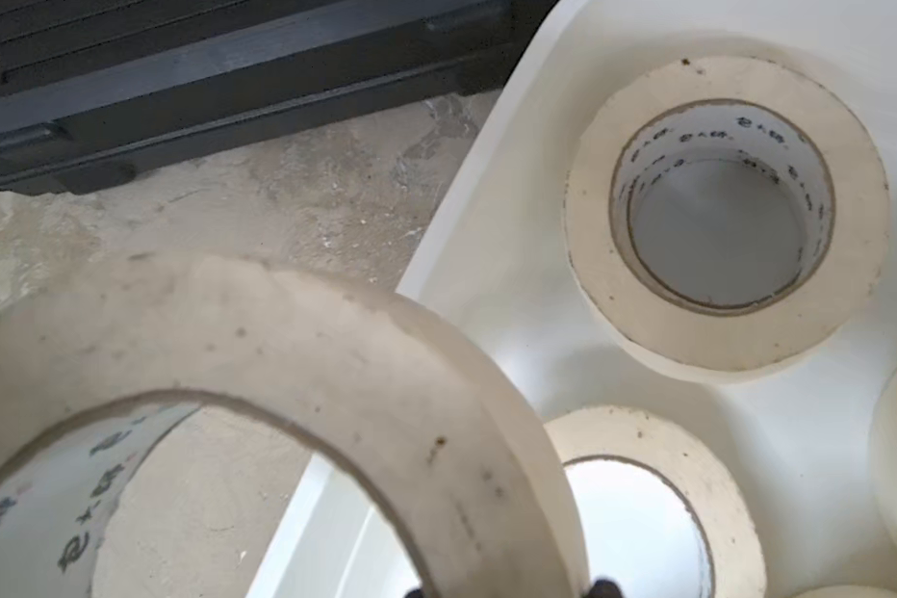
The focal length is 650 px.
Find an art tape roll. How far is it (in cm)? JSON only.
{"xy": [726, 212], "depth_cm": 31.0}
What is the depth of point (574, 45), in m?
0.261
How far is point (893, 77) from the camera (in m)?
0.274
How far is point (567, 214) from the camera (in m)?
0.247
